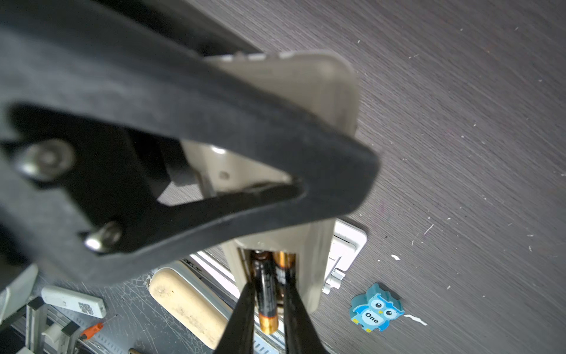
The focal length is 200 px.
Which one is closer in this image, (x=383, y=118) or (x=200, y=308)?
(x=383, y=118)

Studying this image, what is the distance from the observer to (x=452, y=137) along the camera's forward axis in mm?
224

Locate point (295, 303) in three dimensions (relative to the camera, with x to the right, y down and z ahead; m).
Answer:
(0.010, 0.045, 0.076)

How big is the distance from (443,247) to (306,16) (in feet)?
1.058

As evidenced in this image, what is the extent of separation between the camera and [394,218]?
26.8 cm

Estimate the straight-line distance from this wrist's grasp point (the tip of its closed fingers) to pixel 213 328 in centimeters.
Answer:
33.7

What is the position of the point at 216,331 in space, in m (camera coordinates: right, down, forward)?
(-0.094, 0.252, 0.350)

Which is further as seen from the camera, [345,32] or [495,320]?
[495,320]

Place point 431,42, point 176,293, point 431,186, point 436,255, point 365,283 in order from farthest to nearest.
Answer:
point 176,293 → point 365,283 → point 436,255 → point 431,186 → point 431,42

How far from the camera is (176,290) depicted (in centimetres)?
34.7

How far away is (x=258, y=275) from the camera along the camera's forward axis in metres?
0.090

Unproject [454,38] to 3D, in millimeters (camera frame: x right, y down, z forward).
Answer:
(183, -131, 198)

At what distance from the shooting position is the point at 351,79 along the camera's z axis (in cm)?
4.4

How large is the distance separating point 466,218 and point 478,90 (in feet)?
0.464

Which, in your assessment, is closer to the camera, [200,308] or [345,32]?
[345,32]

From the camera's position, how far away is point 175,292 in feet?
1.138

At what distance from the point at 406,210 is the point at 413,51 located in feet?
0.574

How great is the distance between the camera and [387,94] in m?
0.226

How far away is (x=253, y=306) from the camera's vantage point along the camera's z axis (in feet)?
0.255

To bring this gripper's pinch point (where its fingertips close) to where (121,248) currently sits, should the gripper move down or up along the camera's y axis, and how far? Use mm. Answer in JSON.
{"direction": "up", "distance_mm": 33}

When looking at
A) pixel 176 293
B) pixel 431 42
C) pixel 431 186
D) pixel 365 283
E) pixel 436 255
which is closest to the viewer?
pixel 431 42

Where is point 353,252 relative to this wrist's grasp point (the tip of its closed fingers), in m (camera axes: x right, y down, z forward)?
(0.115, 0.045, 0.180)

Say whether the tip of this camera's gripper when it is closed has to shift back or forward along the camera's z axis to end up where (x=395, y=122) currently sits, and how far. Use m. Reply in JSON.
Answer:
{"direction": "forward", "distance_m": 0.138}

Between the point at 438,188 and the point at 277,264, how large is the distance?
10.16 inches

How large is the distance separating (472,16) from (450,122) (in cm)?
9.2

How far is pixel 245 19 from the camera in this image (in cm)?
23.6

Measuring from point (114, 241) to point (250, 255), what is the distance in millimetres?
51
